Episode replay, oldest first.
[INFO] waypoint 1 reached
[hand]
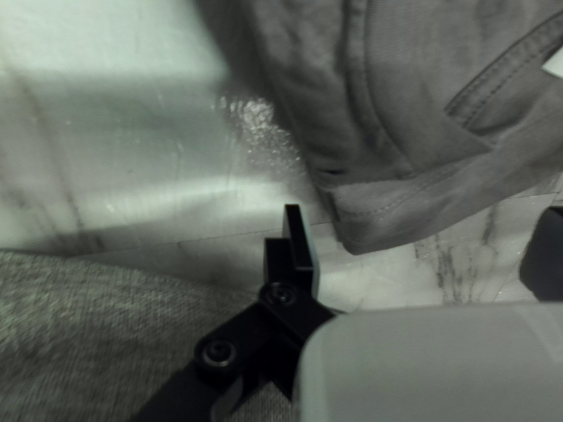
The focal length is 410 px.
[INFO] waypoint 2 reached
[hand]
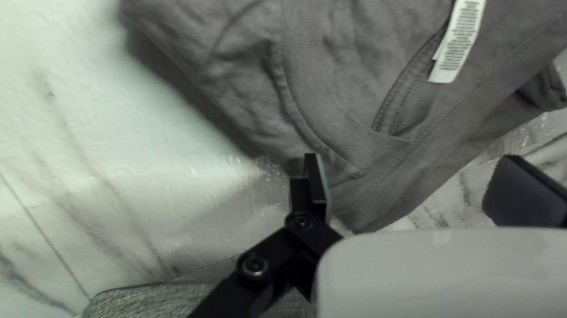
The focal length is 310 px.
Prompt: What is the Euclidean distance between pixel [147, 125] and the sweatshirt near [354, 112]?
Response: 107 millimetres

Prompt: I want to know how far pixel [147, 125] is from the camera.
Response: 163 millimetres

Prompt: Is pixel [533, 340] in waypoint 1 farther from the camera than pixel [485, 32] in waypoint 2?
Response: nope

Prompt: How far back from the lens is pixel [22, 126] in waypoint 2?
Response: 150 millimetres

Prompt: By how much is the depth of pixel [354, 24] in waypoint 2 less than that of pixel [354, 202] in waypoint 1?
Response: 27 millimetres

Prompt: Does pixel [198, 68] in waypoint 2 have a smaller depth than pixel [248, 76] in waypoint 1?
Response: yep

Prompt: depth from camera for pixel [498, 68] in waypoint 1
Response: 148 millimetres

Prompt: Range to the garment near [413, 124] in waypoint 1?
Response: 141 millimetres

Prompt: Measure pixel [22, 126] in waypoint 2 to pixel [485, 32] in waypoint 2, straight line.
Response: 233 millimetres

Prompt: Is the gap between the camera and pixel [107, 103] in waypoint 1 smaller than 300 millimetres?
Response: yep

